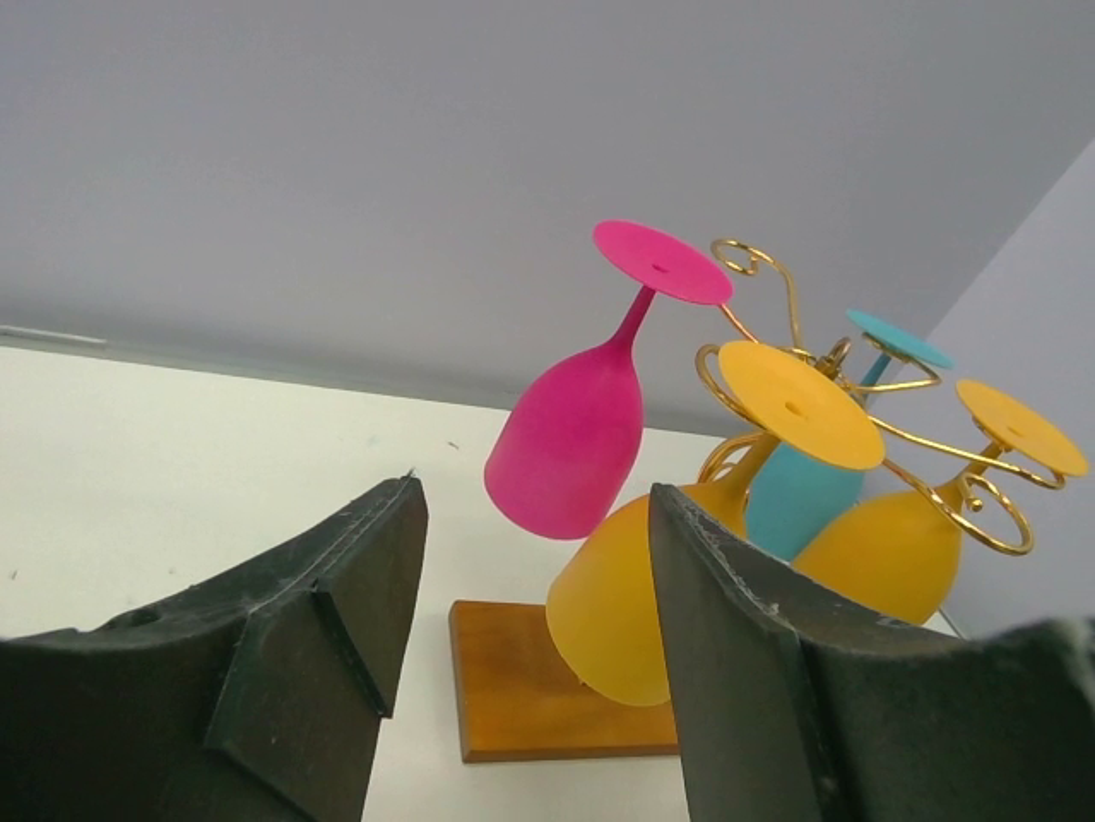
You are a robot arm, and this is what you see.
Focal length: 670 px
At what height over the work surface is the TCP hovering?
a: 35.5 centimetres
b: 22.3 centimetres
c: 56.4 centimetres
a

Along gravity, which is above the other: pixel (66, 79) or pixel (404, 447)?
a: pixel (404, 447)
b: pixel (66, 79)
b

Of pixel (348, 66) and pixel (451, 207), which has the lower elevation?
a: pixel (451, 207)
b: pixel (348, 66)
a

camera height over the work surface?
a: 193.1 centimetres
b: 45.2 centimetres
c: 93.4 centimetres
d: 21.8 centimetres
b

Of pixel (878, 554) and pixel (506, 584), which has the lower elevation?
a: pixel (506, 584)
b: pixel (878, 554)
a

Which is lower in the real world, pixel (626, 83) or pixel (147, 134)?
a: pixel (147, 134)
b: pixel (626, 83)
a

